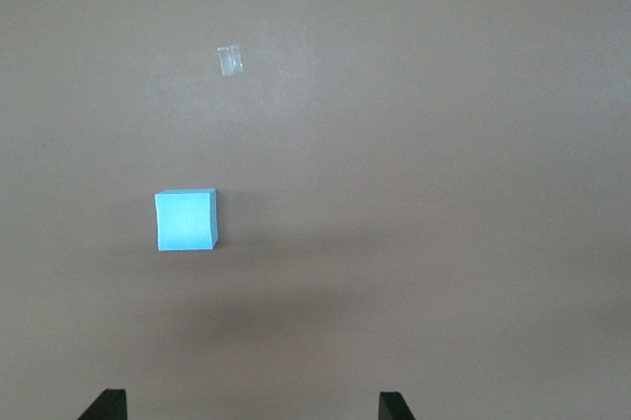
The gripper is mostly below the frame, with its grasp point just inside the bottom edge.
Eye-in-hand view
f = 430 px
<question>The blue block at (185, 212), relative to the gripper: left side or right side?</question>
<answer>left</answer>
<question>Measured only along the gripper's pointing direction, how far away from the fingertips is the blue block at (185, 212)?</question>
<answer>28.2 centimetres</answer>
